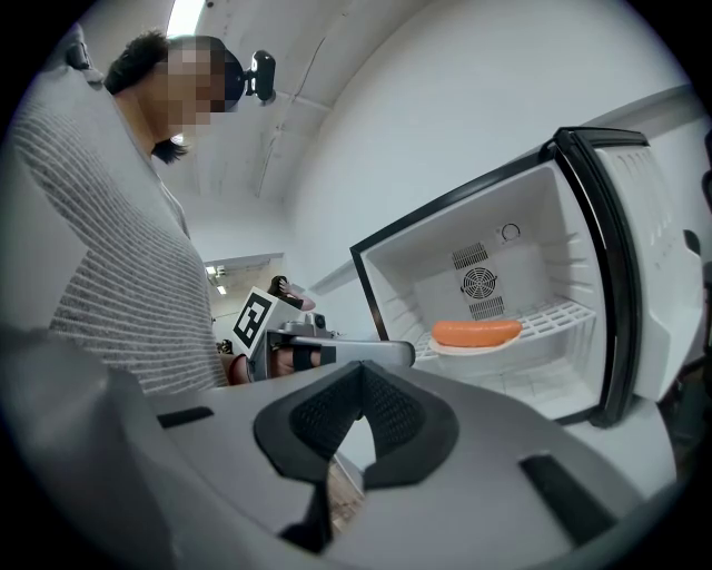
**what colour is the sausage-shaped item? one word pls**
Orange

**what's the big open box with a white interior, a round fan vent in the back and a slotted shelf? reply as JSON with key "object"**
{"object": "mini fridge"}

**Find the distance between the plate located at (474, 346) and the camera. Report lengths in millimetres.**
237

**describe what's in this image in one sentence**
A wrist or gripper camera view of an open appliance with items on its shelf, with a person in a knit sweater and head-mounted gear standing on the left.

